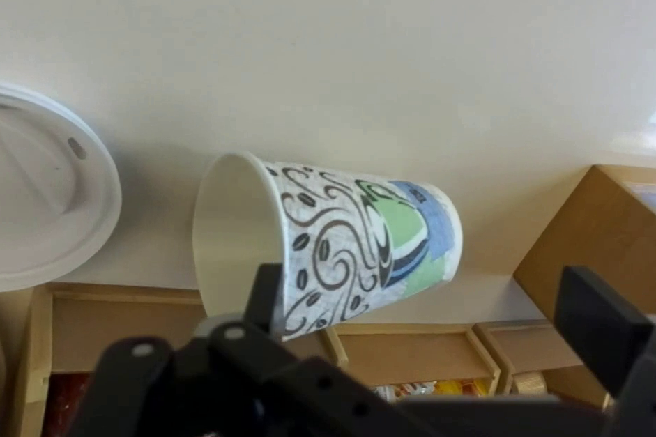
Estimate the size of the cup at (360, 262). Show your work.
Physical span ≈ 13.2 cm
Edges: (193, 234), (451, 278)
Span in pixels = √((451 − 193)² + (278 − 234)²) = 262 px
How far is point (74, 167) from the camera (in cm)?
19.9
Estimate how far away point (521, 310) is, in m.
0.456
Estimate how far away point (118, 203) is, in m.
0.210
